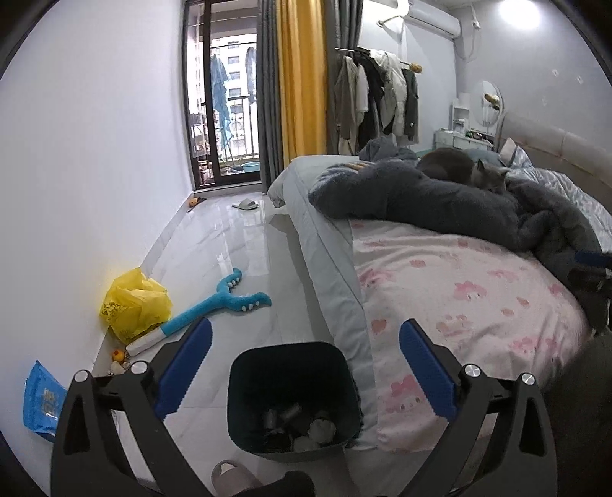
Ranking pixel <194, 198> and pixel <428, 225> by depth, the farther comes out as pixel <194, 198>.
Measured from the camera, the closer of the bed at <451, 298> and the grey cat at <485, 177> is the bed.
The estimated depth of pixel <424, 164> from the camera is 63.4 centimeters.
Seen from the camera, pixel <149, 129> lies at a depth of 112.4 centimeters.
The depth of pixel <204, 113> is 188.6 centimeters.
